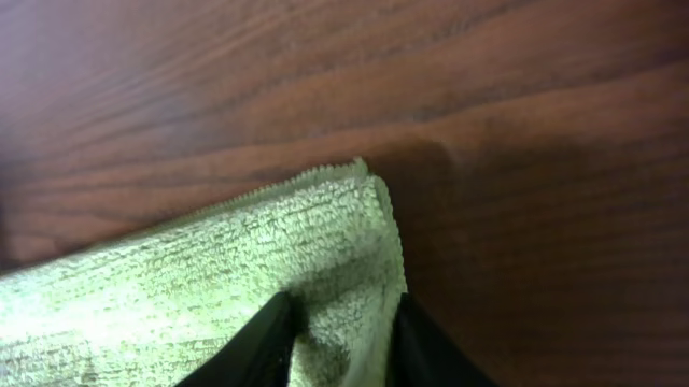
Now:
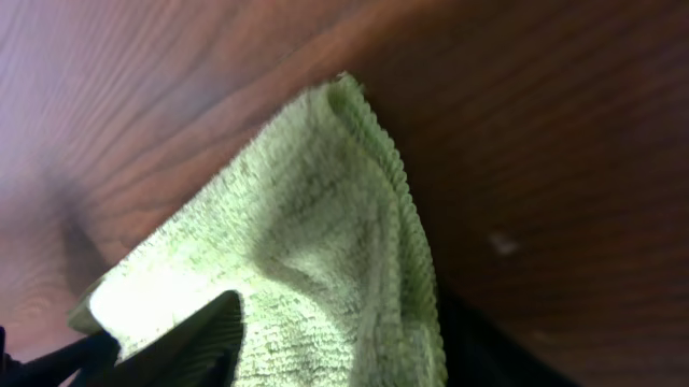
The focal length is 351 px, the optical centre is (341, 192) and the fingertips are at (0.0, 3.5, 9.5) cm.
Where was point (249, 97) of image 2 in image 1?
[264, 154]
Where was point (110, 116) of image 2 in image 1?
[104, 118]
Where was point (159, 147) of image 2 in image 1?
[149, 165]
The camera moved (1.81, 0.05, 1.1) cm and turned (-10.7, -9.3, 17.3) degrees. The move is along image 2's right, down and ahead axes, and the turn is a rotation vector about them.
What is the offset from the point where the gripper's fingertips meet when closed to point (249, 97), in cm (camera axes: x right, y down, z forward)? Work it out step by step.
In image 1: (264, 154)
Lens distortion: small
With the camera's turn undone = (264, 154) rotated by (10.7, 9.3, -17.3) degrees = (302, 105)
Disparity in x = 302 − 249 = 53 px
Pixels from centre = 302 − 341 = -39 px
Depth = (focal length × move right − pixels from centre × move ahead) / disparity = (351 × 1.81 − (-39) × 1.1) / 53 = (635.31 − (-42.9)) / 53 = 678.21 / 53 = 12.8 cm
Right of the camera = (x − centre x) × depth / focal length = (249 − 341) × 12.8 / 351 = -3.4 cm
Down from the camera = (y − centre y) × depth / focal length = (97 − 192) × 12.8 / 351 = -3.5 cm
From the fingertips = (right, down, depth) − fingertips = (-3.4, -3.5, 12.8) − (0.0, 3.5, 9.5) = (-3.4, -7.0, 3.3) cm
Between the fingers? no
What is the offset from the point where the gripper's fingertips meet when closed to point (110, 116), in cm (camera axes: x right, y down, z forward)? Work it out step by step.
In image 1: (104, 118)
Lens distortion: small
With the camera's turn undone = (104, 118) rotated by (10.7, 9.3, -17.3) degrees = (152, 121)
Disparity in x = 152 − 110 = 42 px
Pixels from centre = 152 − 341 = -189 px
Depth = (focal length × move right − pixels from centre × move ahead) / disparity = (351 × 1.81 − (-189) × 1.1) / 42 = (635.31 − (-207.9)) / 42 = 843.21 / 42 = 20.1 cm
Right of the camera ≈ -13.4 cm
Down from the camera ≈ -4.4 cm
From the fingertips = (right, down, depth) − fingertips = (-13.4, -4.4, 20.1) − (0.0, 3.5, 9.5) = (-13.4, -7.9, 10.6) cm
Between the fingers? no
